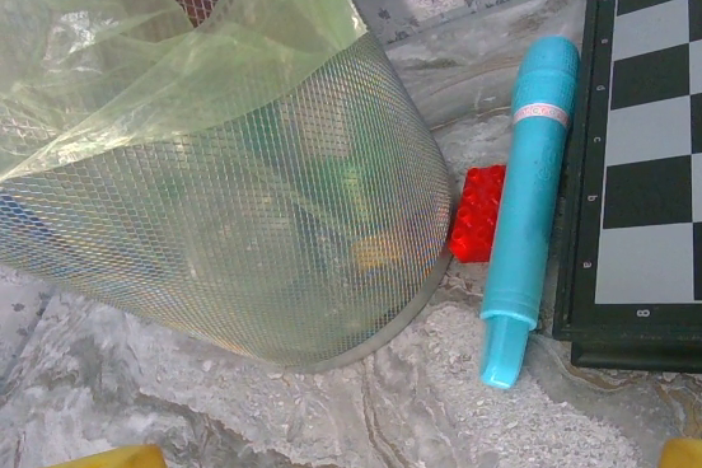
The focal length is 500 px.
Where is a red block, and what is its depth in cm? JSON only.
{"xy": [476, 220], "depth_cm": 31.8}
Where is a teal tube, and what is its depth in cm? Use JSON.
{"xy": [547, 78], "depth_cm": 31.5}
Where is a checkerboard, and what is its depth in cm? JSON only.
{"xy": [691, 234], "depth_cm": 22.4}
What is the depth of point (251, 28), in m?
0.177
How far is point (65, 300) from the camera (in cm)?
61.1
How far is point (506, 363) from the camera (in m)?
0.262
